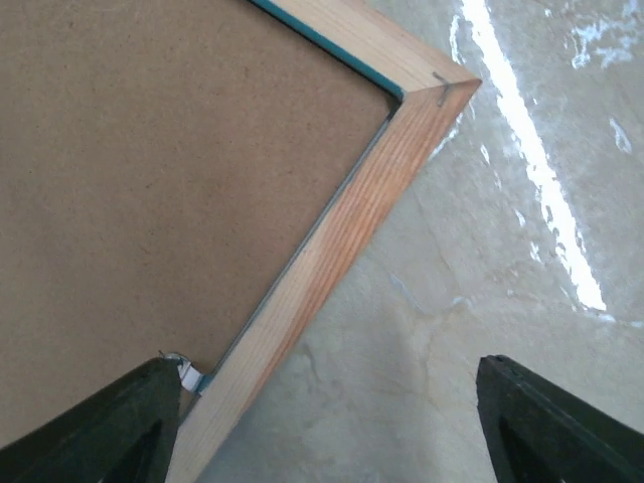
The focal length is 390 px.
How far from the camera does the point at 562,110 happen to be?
0.415 ft

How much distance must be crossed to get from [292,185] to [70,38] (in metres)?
0.10

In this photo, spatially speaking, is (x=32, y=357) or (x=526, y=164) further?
(x=32, y=357)

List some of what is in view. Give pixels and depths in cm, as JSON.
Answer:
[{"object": "wood rail", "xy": [332, 252], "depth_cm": 13.2}]

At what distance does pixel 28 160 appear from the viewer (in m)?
0.15

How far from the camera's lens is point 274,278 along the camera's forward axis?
139 mm

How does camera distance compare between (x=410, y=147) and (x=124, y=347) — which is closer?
(x=410, y=147)

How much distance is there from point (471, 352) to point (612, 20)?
11.6cm

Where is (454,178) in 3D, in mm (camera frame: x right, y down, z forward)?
(44, -22, 132)

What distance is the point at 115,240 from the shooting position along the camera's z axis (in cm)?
14.6

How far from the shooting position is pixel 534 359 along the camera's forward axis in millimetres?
131

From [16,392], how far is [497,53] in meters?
0.22

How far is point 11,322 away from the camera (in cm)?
15.3

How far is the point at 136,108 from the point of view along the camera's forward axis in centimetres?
14.3

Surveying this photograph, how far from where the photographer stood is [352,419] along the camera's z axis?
13.9cm

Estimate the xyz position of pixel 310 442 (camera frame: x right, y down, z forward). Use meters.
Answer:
(-0.005, 0.072, 0.141)

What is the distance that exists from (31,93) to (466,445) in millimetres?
205
